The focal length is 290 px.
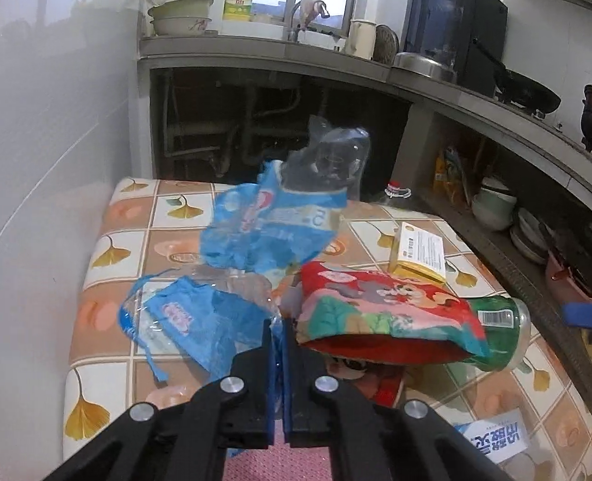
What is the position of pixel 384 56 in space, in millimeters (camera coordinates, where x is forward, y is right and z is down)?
(1242, 488, -981)

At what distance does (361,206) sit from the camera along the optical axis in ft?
1.65

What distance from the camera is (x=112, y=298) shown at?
0.789 feet

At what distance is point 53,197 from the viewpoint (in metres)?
0.21

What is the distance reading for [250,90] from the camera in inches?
44.38

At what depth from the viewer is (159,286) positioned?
268 mm

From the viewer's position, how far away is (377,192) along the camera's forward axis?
3.746 feet

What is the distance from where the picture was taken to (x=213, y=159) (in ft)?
4.50

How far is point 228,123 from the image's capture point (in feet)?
4.17

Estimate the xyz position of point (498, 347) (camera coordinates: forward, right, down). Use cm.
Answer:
(17.7, 16.7, 8.1)

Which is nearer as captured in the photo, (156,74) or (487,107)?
(487,107)

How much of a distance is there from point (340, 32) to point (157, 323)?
1.73m

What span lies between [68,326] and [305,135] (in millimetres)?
1303

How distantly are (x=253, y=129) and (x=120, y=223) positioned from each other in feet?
3.40

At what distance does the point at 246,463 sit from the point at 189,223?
306 millimetres

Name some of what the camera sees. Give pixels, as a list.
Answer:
- white wall (16, 179)
- blue wrapper (198, 319)

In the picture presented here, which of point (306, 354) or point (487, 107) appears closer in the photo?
point (306, 354)

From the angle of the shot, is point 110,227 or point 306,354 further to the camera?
point 110,227
